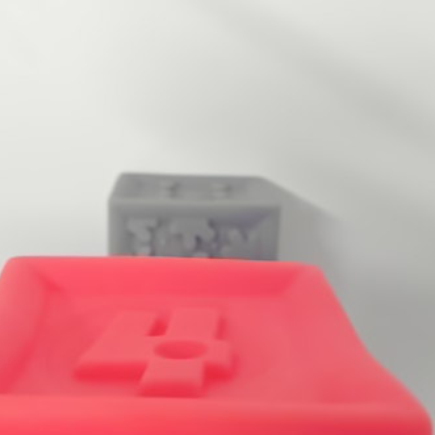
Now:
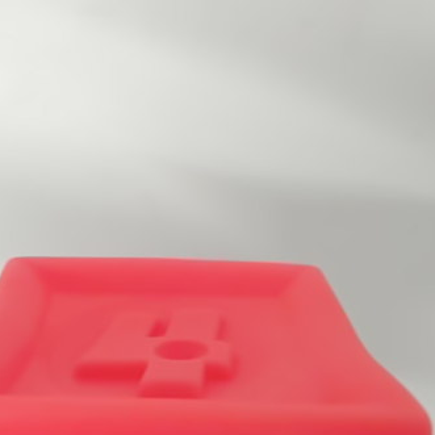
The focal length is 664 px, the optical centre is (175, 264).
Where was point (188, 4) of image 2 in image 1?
out of view
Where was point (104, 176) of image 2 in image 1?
out of view
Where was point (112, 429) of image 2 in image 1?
moved
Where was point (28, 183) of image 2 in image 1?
out of view
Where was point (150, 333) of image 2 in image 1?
moved
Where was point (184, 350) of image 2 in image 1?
moved
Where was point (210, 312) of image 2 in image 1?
moved
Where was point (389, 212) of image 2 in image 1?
out of view
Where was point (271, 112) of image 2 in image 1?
out of view
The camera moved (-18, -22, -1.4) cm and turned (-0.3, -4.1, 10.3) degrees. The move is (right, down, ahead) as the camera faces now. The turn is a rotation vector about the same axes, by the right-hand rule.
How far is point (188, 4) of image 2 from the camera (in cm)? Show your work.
Match in image 1: out of view, so can't triangulate
Depth ≈ 19.3 cm
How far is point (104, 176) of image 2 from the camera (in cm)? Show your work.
Match in image 1: out of view, so can't triangulate
Depth ≈ 20.7 cm
